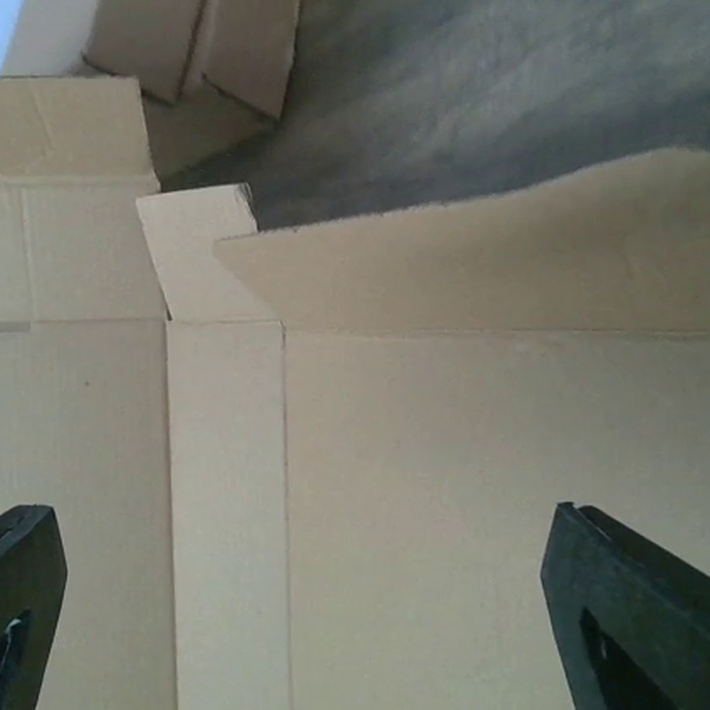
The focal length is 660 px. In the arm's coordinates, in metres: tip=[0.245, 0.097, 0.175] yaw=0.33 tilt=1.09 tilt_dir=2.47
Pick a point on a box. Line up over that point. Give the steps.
Box: at (306, 474)
Spot straight below the gripper: (689, 570)
Offset right in the picture ≈ -0.125 m
Offset up in the picture ≈ 0.039 m
Picture right, in the arm's axes = (cos(yaw), sin(yaw)) = (cos(0.33), sin(0.33)) = (0.946, 0.324)
Picture up, in the arm's axes = (-sin(yaw), cos(yaw)) = (-0.324, 0.946)
Move = offset right × picture right + offset up × picture up = -0.125 × (0.946, 0.324) + 0.039 × (-0.324, 0.946) = (-0.131, -0.004) m
Goal = tip + move = (0.245, 0.097) + (-0.131, -0.004) = (0.114, 0.093) m
Length of the move = √((-0.131)² + (-0.004)²) = 0.131 m
Lined up before the move (within 0.02 m)? 0.131 ≥ 0.02, so no
